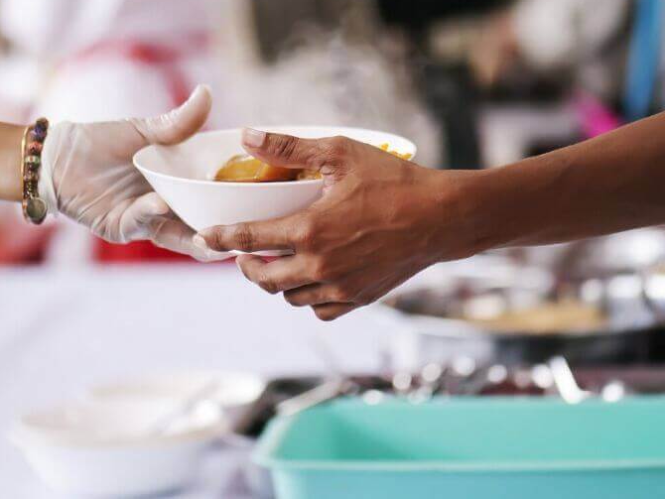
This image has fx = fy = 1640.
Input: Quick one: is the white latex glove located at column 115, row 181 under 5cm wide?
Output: No
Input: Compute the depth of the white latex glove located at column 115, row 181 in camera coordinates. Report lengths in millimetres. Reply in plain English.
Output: The distance from the camera to the white latex glove located at column 115, row 181 is 1108mm.
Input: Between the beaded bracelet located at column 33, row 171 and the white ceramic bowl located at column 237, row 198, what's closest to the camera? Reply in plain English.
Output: Between the beaded bracelet located at column 33, row 171 and the white ceramic bowl located at column 237, row 198, the one that comes first in depth is the white ceramic bowl.
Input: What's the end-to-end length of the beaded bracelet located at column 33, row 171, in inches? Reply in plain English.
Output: The physical length of the beaded bracelet located at column 33, row 171 comes to roughly 2.8in.
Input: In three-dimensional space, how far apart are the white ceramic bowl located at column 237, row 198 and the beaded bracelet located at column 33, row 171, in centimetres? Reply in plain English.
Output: As the crow flies, the white ceramic bowl located at column 237, row 198 to the beaded bracelet located at column 33, row 171 is 21.7cm.
